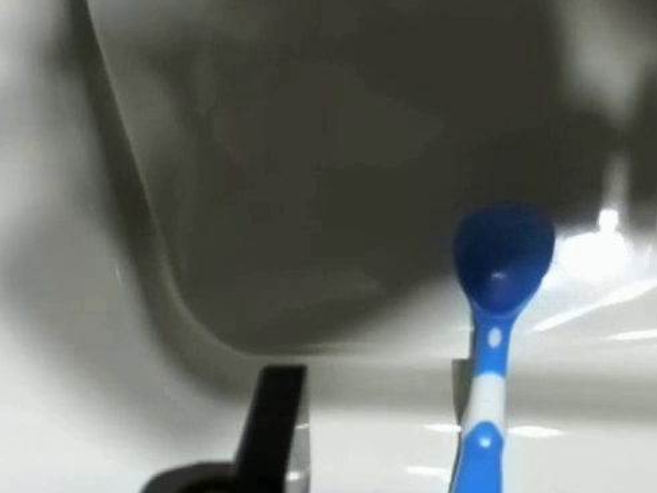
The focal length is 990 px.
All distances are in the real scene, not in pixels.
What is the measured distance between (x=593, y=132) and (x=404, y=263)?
0.063m

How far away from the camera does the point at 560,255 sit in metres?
0.273

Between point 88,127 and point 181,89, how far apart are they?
0.027m

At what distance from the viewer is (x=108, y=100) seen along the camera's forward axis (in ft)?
0.904

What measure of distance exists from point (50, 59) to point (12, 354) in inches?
3.34

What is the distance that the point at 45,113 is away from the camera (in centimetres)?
27.4

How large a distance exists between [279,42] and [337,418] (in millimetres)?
106

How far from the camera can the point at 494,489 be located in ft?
0.897

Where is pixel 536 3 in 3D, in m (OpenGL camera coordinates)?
(0.054, 0.063, -0.255)

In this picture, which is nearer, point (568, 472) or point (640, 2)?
point (640, 2)

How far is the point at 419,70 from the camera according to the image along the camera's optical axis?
0.263 m

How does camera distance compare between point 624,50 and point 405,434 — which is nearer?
point 624,50

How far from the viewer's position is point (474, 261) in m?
0.238

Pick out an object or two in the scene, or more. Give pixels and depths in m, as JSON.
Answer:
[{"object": "spoon", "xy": [478, 470], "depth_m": 0.269}]

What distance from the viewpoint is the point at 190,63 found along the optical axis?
27.0 cm

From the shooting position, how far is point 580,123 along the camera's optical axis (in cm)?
26.2

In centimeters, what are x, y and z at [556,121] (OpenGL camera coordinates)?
(6.1, 3.3, -26.3)
